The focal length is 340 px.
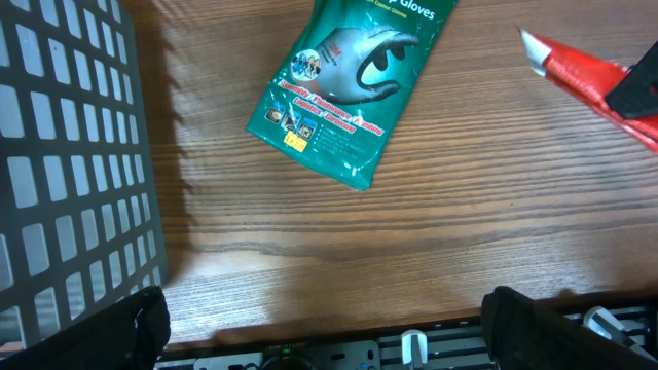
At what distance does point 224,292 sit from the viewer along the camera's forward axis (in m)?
0.37

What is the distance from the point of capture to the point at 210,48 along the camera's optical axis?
34.4cm

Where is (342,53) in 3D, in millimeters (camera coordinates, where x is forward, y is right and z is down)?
(331, 13, -131)

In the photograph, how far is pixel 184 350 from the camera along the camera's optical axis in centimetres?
37.6

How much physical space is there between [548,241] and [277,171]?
1.021 ft

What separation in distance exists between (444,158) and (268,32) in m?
0.23

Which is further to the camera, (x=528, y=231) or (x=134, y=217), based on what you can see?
(x=528, y=231)

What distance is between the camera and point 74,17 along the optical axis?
0.741ft

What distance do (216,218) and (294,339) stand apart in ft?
0.54

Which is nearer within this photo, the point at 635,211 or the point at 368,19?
the point at 368,19

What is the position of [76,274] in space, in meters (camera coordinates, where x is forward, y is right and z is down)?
(0.201, -0.154, 0.054)

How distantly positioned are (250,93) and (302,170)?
0.10 metres

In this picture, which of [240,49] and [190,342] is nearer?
[240,49]

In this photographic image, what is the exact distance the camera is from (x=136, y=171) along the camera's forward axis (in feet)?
0.98

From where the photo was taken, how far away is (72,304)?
19.3 centimetres

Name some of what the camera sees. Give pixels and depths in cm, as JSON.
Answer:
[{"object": "packet", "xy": [350, 93], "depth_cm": 33.5}, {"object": "sachet", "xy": [590, 76], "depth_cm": 16.6}]

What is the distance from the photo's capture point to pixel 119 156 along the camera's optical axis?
270mm

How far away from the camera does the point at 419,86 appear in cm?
35.1
